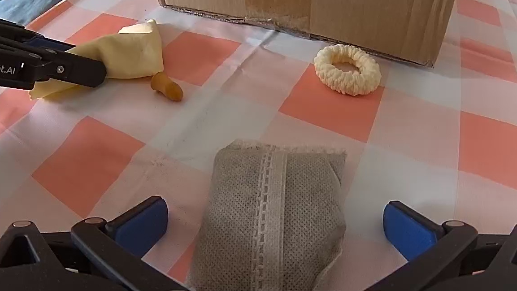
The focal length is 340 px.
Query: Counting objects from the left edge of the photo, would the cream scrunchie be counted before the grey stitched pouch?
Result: No.
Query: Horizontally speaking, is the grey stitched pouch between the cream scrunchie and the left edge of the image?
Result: Yes.
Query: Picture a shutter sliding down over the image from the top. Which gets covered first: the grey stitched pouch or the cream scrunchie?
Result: The cream scrunchie.
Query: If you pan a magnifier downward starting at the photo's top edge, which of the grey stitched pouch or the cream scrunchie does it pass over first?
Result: The cream scrunchie.
